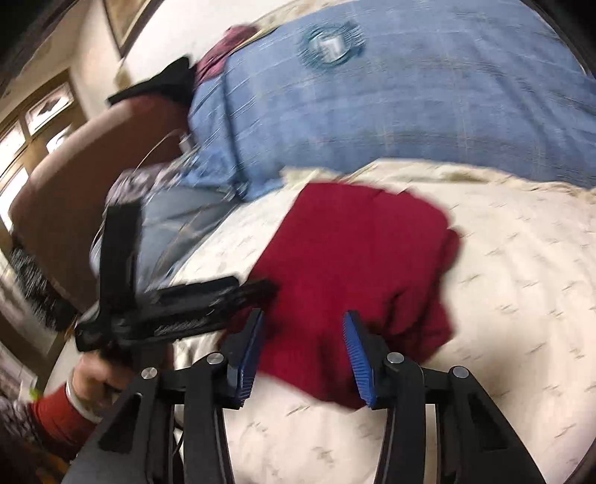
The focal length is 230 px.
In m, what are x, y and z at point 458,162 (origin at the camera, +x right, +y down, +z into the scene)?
(0.282, -0.163, 0.323)

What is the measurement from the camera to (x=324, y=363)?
0.153 m

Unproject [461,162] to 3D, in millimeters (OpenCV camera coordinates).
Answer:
(287, -161, 320)

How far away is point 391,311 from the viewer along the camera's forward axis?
0.153 metres

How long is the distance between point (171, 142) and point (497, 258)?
0.901 metres

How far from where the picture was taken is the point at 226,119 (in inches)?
21.26

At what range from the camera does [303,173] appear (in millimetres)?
502

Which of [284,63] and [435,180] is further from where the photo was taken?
[284,63]

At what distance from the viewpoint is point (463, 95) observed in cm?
25.9

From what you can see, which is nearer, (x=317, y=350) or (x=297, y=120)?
(x=317, y=350)

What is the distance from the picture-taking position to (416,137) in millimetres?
348

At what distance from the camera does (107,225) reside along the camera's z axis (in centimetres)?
11.1

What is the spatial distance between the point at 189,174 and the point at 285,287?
1.815 feet

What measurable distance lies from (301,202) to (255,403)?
234mm

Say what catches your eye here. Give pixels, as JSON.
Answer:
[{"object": "pillow", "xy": [522, 298]}, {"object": "brown headboard", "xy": [75, 186]}]

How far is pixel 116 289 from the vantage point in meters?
0.112

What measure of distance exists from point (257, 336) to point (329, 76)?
1.638 ft

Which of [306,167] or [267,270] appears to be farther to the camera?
[306,167]
